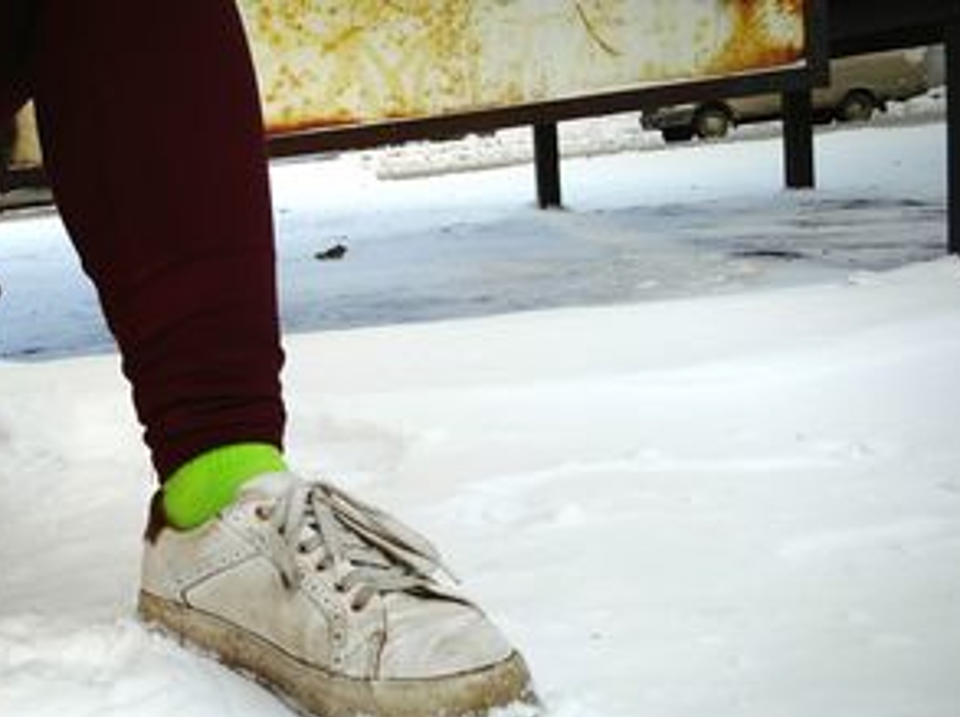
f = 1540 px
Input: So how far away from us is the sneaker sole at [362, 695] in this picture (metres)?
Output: 0.856 m.
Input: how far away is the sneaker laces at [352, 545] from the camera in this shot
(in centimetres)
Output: 91.3 cm.
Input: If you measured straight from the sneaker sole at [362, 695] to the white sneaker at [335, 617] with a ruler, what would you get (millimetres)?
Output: 50 mm.
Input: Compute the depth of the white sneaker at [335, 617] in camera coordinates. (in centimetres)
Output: 88.1 cm.
